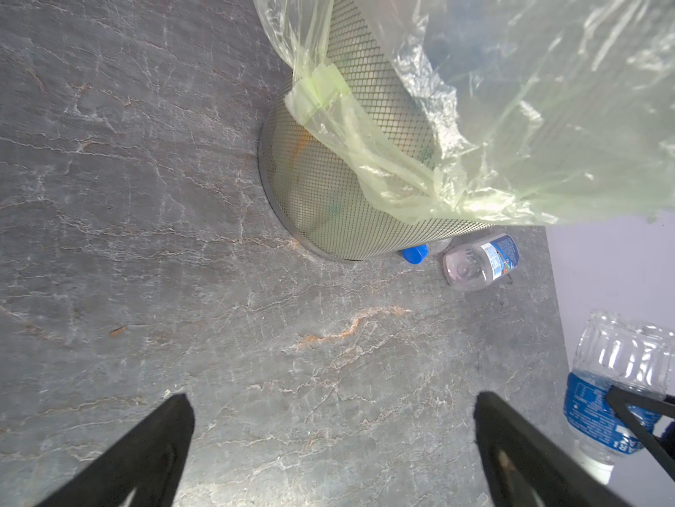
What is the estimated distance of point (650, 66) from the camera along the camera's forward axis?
8.9cm

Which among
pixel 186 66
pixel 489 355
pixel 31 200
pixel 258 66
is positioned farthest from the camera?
pixel 489 355

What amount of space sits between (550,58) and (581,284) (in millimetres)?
775

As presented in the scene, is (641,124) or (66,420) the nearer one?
(641,124)

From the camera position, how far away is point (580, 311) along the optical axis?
667 millimetres

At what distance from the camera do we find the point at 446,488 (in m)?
0.362

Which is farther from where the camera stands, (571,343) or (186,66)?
(571,343)

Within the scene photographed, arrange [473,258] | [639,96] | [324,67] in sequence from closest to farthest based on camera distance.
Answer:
[639,96] → [324,67] → [473,258]

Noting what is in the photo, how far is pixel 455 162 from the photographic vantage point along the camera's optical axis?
0.417ft

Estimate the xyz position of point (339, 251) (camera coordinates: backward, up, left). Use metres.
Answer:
(-0.301, 0.002, -0.002)

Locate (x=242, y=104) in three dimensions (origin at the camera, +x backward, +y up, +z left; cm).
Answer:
(-31.4, 15.6, 10.6)

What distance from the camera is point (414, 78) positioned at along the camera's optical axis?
110 millimetres

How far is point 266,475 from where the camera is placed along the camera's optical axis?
248 mm

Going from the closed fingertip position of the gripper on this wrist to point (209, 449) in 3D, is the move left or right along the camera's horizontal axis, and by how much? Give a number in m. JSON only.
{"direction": "left", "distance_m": 0.099}

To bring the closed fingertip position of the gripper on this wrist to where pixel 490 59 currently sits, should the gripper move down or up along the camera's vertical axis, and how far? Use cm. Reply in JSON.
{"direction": "up", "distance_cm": 11.2}

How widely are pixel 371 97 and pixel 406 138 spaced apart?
1.20 inches

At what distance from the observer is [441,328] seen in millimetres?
424

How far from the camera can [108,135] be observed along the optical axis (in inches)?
9.15

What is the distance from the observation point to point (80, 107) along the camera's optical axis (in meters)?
0.225

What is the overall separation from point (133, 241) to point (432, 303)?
0.374m

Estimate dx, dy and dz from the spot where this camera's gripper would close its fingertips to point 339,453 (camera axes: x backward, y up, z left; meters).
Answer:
(-0.196, -0.139, -0.006)

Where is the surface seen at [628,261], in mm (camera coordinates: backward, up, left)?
(-634, -15, -625)

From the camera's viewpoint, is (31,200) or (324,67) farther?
(31,200)

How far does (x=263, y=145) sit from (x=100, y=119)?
5.49 inches

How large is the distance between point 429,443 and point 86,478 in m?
0.387

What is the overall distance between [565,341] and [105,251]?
85.3cm

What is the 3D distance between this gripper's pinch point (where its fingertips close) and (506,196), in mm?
126
